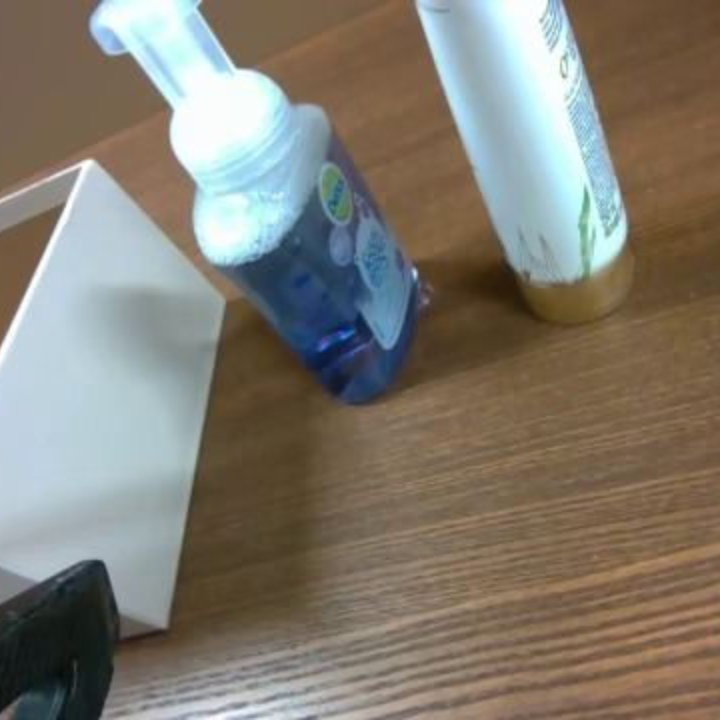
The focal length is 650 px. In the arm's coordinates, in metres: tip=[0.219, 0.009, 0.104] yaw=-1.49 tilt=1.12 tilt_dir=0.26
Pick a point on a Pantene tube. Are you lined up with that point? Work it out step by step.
Pantene tube: at (501, 41)
Going straight down, the gripper lands: below the picture
Gap right in the picture ≈ 0.016 m
Gap up in the picture ≈ 0.151 m
Picture right, in the arm's axes = (cos(yaw), sin(yaw)) = (cos(-1.49), sin(-1.49)) = (0.081, -0.997)
Picture up, in the arm's axes = (-sin(yaw), cos(yaw)) = (0.997, 0.081)
Move = gap right × picture right + gap up × picture up = 0.016 × (0.081, -0.997) + 0.151 × (0.997, 0.081) = (0.152, -0.004) m
Target = tip + move = (0.219, 0.009) + (0.152, -0.004) = (0.371, 0.005) m
Length of the move = √(0.152² + (-0.004)²) = 0.152 m
Lined up (within 0.02 m)? 0.152 ≥ 0.02, so no
